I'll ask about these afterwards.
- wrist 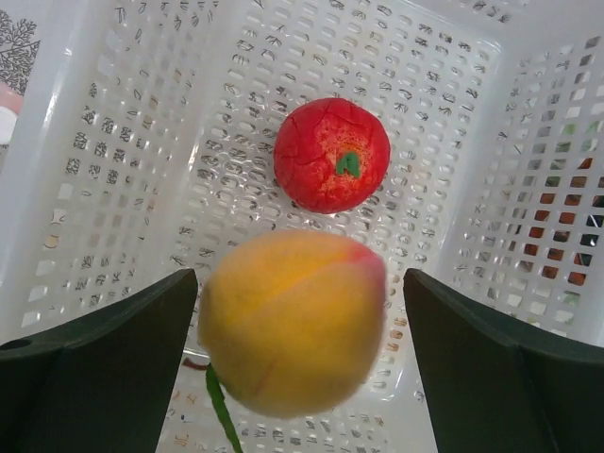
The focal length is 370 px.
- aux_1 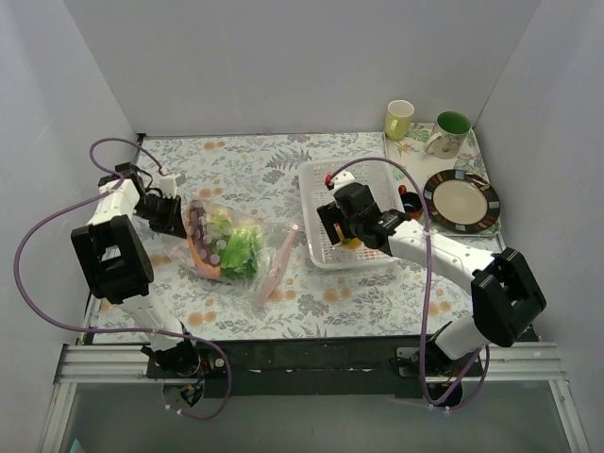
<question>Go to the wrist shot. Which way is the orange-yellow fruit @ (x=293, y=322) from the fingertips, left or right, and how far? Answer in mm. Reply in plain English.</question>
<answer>Probably 2 mm to the left.</answer>
